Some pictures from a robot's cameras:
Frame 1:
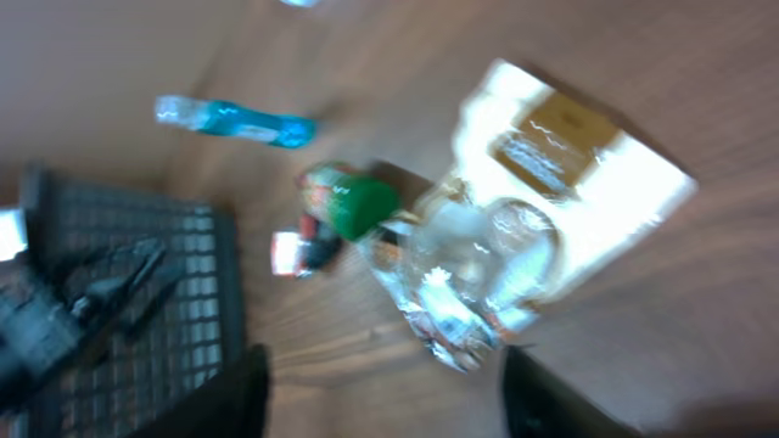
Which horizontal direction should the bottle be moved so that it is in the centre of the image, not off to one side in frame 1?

right

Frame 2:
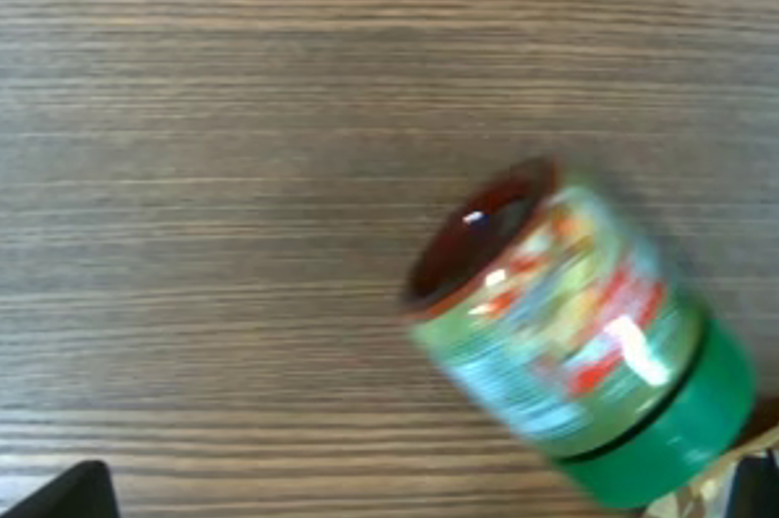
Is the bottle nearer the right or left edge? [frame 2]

right

